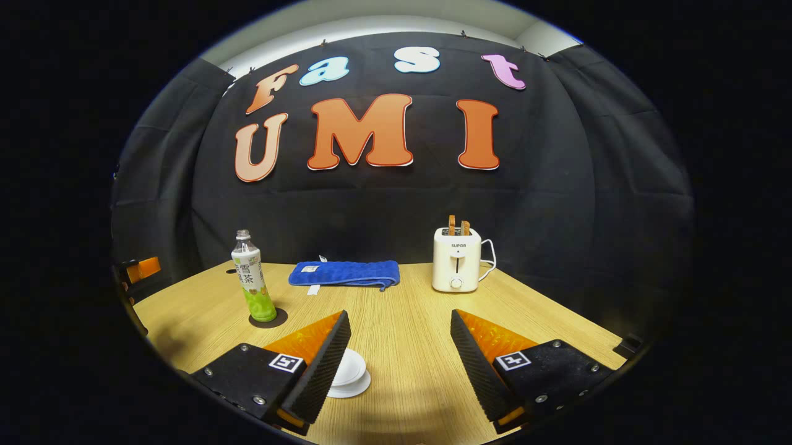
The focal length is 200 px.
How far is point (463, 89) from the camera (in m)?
0.70
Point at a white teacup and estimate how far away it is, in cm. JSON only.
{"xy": [351, 372], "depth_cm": 18.3}
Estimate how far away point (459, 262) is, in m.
0.54
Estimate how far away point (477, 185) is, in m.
0.81
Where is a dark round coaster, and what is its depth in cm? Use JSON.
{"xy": [281, 316], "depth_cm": 38.8}
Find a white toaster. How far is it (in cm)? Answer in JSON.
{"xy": [456, 259], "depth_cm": 54.4}
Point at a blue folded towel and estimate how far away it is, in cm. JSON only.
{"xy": [343, 271], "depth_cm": 67.4}
